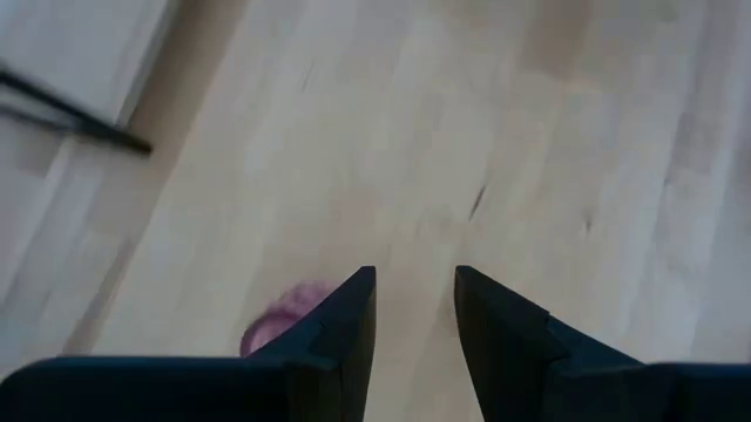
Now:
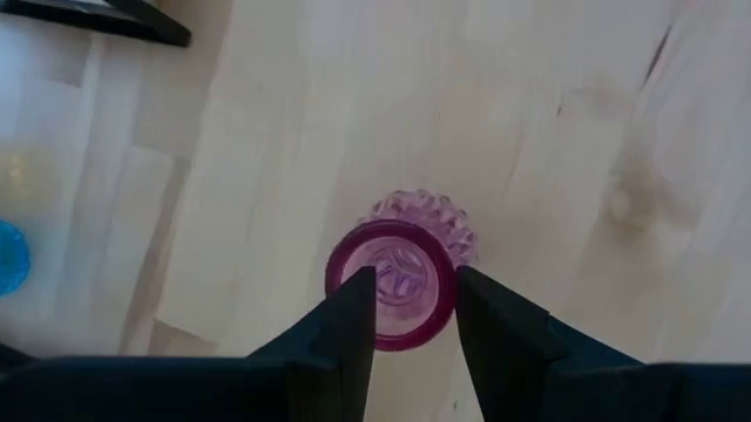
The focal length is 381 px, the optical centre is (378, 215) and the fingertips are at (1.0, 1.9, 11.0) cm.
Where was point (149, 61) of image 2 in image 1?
[111, 166]
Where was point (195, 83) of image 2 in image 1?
[150, 186]
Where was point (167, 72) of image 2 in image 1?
[126, 175]
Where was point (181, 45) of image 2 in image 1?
[142, 157]
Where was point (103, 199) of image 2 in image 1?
[47, 274]
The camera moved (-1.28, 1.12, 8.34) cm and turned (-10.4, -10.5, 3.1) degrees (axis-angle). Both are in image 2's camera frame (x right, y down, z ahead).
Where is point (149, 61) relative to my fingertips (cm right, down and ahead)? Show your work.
Same point in image 1: (111, 166)
Lens distortion: small
Corrected for the turn = (111, 166) rotated by (10.4, 10.5, -3.1) degrees = (193, 114)
Parallax in y = 114 - 61 = 53 px
Pixels from centre = 114 - 215 = -101 px
Depth = (focal length × move down - pixels from centre × move ahead) / parallax = (381 × 1.12 - (-101) × 8.34) / 53 = (426.72 - (-842.34)) / 53 = 1269.06 / 53 = 23.9 cm
Right of the camera ≈ -14.5 cm
Down from the camera ≈ -9.8 cm
Offset = (right, down, depth) - fingertips = (-14.5, -9.8, 23.9) - (1.0, 1.9, 11.0) = (-15.5, -11.7, 12.9) cm
Between the fingers? no
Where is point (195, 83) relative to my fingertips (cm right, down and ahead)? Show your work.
Same point in image 1: (150, 186)
Lens distortion: small
Corrected for the turn = (150, 186) rotated by (10.4, 10.5, -3.1) degrees = (229, 130)
Parallax in y = 130 - 83 = 47 px
Pixels from centre = 130 - 215 = -85 px
Depth = (focal length × move down - pixels from centre × move ahead) / parallax = (381 × 1.12 - (-85) × 8.34) / 47 = (426.72 - (-708.9)) / 47 = 1135.62 / 47 = 24.2 cm
Right of the camera ≈ -11.8 cm
Down from the camera ≈ -8.5 cm
Offset = (right, down, depth) - fingertips = (-11.8, -8.5, 24.2) - (1.0, 1.9, 11.0) = (-12.8, -10.4, 13.2) cm
Between the fingers? no
